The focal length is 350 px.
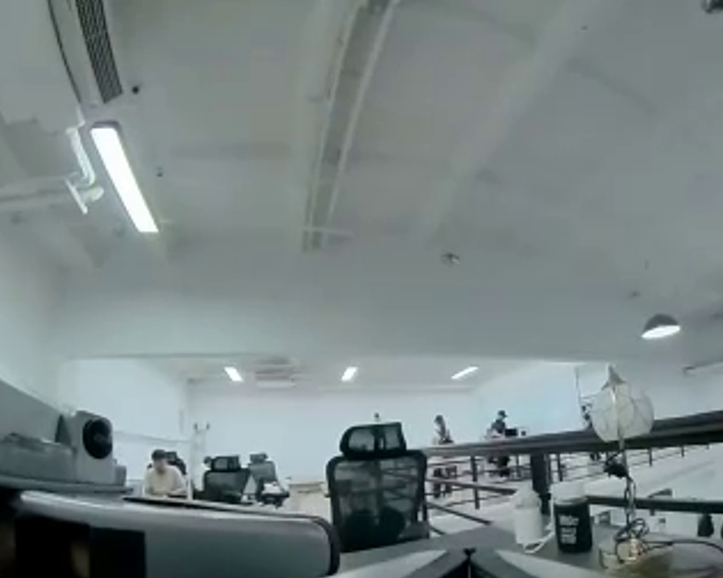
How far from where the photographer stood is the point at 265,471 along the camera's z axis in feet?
15.864

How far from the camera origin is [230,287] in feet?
13.039

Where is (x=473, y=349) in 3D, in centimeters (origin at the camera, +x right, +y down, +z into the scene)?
(129.2, 68.1, 389.3)

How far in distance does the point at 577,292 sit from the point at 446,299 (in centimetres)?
178.8

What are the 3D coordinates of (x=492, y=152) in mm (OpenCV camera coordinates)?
(1069, -1251, 2976)

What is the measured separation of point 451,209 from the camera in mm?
3636

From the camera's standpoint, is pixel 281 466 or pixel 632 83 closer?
pixel 632 83

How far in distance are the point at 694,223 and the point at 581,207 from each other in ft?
4.906

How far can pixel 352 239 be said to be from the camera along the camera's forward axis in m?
4.039

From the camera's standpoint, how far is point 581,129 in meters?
2.647

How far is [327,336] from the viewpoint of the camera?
3.928 meters

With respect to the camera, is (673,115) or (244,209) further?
(244,209)

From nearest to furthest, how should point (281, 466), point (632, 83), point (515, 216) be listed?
1. point (632, 83)
2. point (515, 216)
3. point (281, 466)

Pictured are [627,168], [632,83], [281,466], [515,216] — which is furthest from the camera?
[281,466]

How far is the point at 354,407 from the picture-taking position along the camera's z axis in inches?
201.48

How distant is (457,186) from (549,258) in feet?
5.605

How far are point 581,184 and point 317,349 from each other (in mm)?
3268

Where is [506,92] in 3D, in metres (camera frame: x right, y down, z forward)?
(0.976, -1.550, 2.479)

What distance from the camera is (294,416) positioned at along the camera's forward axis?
519.9 centimetres

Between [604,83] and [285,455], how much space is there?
18.978 feet

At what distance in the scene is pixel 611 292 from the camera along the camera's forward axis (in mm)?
3984

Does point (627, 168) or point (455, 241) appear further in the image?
point (455, 241)

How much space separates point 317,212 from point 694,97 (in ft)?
11.615
